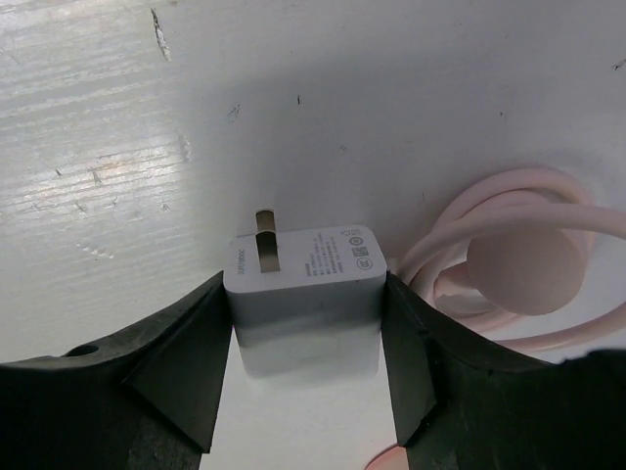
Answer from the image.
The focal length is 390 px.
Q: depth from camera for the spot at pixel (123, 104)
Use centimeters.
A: Approx. 11.2 cm.
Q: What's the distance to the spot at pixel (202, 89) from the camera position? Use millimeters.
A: Approx. 112 mm.
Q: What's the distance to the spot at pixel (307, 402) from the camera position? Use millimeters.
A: Approx. 210 mm.
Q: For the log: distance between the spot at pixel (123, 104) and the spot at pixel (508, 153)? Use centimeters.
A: Approx. 12.8 cm.
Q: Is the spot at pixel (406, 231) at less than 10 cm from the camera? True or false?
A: False.
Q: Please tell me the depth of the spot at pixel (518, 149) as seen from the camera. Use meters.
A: Approx. 0.137 m.
